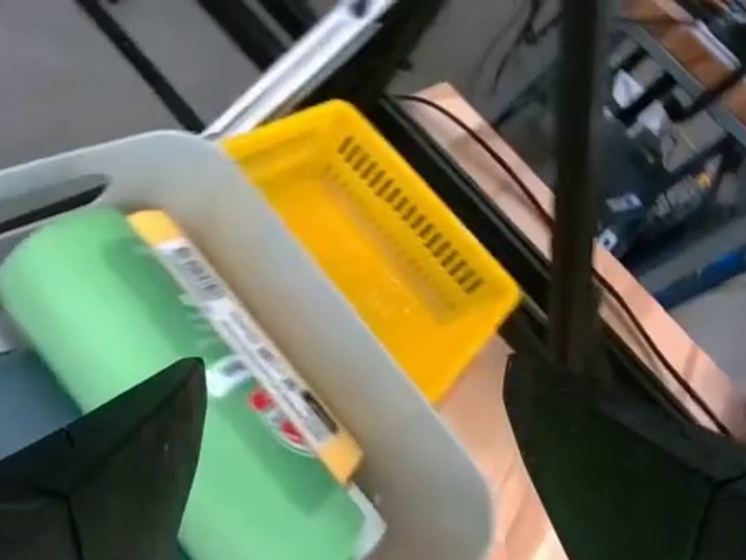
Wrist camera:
If you want to line up with the green bottle, is it a left or a right move? Answer in a sentence.
Answer:
To center on the green bottle, the arm must translate left.
What is the projected distance from the fingertips to the green bottle along the approach direction? Measure in centimeters. Roughly is fine. Answer in a sentence.
Answer:
Counting only the direction the gripper points, the green bottle is ahead of the jaw tips by 5 cm.
